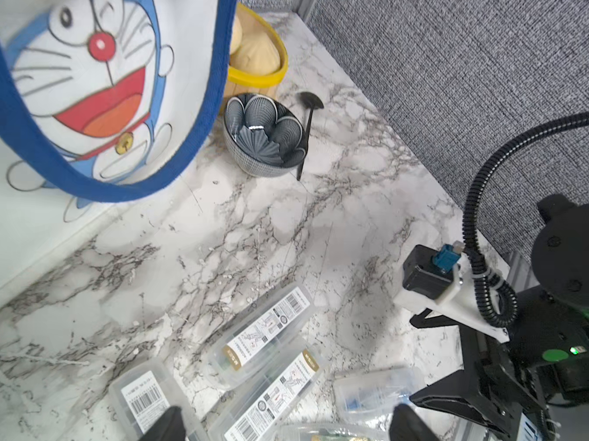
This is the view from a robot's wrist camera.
To be in line with the canvas bag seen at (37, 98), the fingertips should slide 13.1 cm to the left.
In the camera picture, the vertical way to aim at the canvas bag is up.
